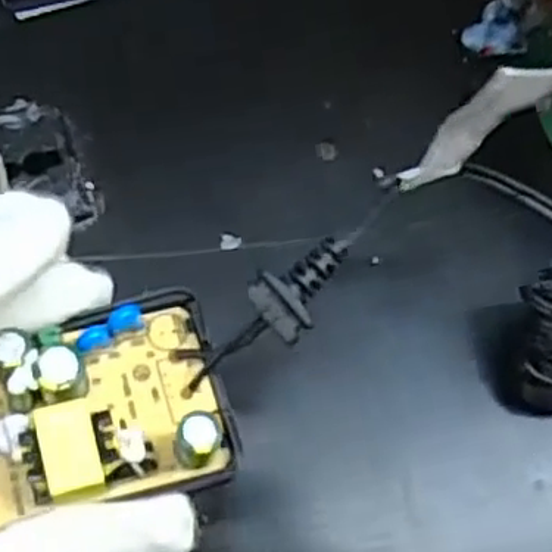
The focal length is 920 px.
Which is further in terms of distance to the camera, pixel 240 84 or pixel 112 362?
pixel 240 84

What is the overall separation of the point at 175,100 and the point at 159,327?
0.236m

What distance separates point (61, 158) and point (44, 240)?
0.103 m

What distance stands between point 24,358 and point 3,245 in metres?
0.025

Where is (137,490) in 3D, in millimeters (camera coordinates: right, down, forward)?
(-26, 41, 171)

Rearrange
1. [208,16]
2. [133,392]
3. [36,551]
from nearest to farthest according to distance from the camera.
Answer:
[36,551] → [133,392] → [208,16]

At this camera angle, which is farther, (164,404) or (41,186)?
(41,186)

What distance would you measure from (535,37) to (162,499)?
0.604ft

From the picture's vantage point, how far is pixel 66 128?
0.851 feet

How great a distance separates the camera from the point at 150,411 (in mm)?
180

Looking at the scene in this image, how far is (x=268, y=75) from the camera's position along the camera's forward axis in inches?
16.32

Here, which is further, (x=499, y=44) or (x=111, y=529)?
(x=499, y=44)

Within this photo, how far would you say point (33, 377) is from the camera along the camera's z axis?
166mm

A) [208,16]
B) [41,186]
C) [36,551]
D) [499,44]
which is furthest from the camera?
[208,16]

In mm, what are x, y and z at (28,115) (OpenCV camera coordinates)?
(-70, -46, 257)

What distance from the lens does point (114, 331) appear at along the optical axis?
0.590 feet

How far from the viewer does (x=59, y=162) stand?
0.833 feet

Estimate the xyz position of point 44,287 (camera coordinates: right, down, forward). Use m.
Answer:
(-0.046, 0.002, 0.178)

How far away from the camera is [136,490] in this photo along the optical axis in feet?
0.561

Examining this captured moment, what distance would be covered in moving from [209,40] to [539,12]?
0.174 m

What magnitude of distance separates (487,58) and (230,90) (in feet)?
0.528

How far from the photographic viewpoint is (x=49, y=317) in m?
0.176

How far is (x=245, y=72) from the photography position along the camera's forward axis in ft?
1.349
